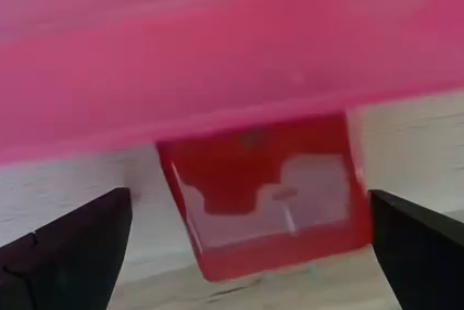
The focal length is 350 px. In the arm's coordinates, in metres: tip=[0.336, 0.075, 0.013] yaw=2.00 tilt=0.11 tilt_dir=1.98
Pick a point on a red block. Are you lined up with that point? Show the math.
Red block: pixel (264, 207)
Spot straight below the gripper: (245, 208)
Offset right in the picture ≈ 0.000 m
Offset up in the picture ≈ 0.012 m
Picture right, in the arm's axes = (cos(yaw), sin(yaw)) = (cos(2.00), sin(2.00)) = (-0.416, 0.909)
Picture up, in the arm's axes = (-sin(yaw), cos(yaw)) = (-0.909, -0.416)
Move = offset right × picture right + offset up × picture up = 0.000 × (-0.416, 0.909) + 0.012 × (-0.909, -0.416) = (-0.011, -0.005) m
Goal = tip + move = (0.336, 0.075) + (-0.011, -0.005) = (0.325, 0.070) m
Distance to move = √((-0.011)² + (-0.005)²) = 0.012 m
Lined up (within 0.02 m)? 0.012 < 0.02, so yes
